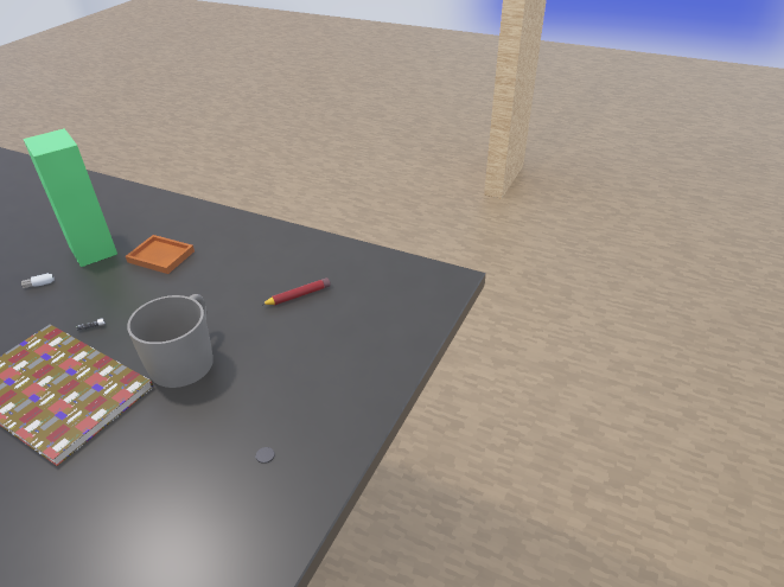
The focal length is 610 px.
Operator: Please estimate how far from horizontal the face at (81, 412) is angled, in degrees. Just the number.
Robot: 0
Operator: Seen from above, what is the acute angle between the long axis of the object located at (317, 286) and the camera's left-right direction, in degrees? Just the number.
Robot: 29
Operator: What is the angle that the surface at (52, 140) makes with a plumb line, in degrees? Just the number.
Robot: 90
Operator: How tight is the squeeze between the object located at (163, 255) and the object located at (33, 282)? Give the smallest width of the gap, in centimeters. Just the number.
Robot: 11.5
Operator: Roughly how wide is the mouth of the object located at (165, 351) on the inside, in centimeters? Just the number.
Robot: 9.0
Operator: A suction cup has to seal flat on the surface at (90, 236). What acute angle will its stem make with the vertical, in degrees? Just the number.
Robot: 90
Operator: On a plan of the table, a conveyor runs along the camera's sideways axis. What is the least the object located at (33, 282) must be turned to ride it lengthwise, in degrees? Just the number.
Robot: 23
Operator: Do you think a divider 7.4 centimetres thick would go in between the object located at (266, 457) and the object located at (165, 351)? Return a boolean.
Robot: true
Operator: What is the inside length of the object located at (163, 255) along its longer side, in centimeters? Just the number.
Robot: 7.7
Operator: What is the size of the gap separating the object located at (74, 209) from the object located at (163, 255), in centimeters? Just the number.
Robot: 3.2
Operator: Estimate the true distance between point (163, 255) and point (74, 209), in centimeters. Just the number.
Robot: 15.1
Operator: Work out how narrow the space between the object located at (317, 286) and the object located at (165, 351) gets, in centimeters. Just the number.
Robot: 8.7
